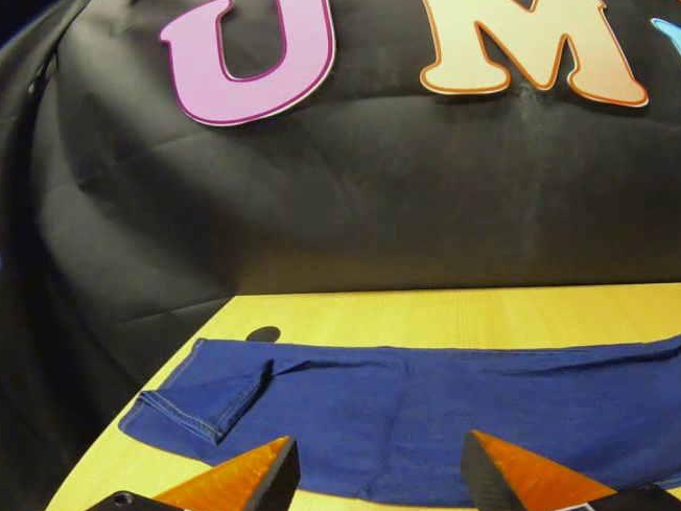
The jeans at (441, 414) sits 268 millimeters from the camera.
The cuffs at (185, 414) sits 314 millimeters from the camera.
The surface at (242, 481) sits 90 millimeters from the camera.
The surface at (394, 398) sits 304 millimeters from the camera.
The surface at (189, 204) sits 529 millimeters from the camera.
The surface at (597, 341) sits 315 millimeters from the camera.
